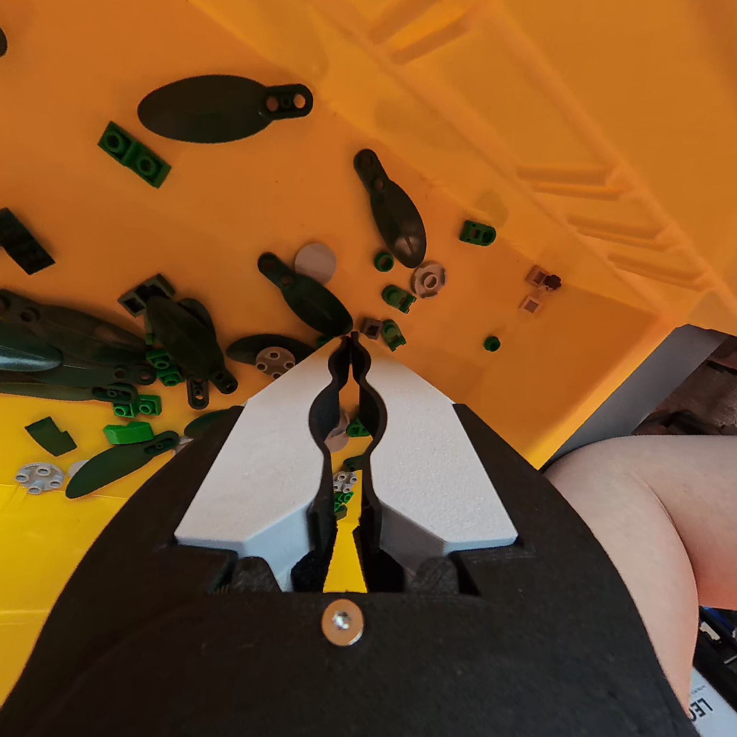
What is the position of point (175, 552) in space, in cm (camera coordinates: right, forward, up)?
(-3.4, 6.1, -3.2)

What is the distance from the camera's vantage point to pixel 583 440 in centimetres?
27.1

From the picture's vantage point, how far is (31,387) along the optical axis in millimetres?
122

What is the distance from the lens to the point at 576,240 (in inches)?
4.55

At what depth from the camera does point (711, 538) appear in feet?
0.705

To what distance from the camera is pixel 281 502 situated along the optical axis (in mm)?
70

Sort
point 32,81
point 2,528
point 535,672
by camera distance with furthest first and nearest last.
1. point 2,528
2. point 32,81
3. point 535,672

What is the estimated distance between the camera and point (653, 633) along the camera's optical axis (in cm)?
19.2

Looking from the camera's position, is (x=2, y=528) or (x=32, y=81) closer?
(x=32, y=81)

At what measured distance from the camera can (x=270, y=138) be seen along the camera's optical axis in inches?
4.39

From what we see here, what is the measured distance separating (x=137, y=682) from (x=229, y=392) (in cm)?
11.3

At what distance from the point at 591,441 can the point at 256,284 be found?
0.868 feet

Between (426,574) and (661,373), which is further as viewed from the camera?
(661,373)

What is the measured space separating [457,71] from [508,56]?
0.039 ft

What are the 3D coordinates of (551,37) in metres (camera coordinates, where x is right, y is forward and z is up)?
(0.024, 0.051, 0.045)

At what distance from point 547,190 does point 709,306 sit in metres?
0.067

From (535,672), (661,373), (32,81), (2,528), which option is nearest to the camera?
(535,672)

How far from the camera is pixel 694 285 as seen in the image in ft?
0.334

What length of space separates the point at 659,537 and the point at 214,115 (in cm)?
29.1

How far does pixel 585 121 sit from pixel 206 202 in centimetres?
10.3

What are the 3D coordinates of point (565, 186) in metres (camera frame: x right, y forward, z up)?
(0.045, 0.086, 0.042)

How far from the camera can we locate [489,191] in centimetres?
11.3

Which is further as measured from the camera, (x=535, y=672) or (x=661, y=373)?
(x=661, y=373)
